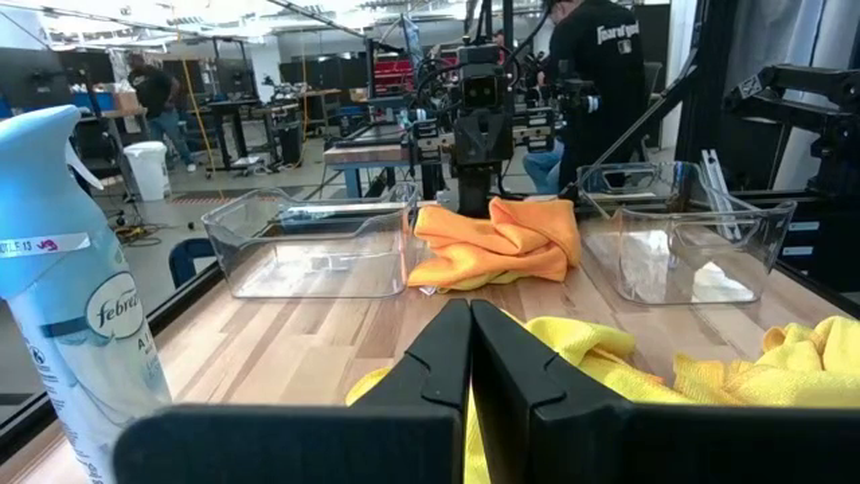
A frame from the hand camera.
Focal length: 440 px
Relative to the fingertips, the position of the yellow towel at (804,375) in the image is lower.
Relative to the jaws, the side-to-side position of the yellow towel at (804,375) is 22.2 centimetres right.
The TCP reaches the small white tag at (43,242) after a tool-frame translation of 21.7 centimetres left, 2.1 centimetres down and 11.8 centimetres forward.
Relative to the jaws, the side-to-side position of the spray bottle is 21.2 centimetres left.
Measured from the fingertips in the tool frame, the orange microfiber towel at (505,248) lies 7.6 centimetres right, 12.6 centimetres down and 39.8 centimetres forward.
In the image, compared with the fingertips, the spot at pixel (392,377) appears lower.
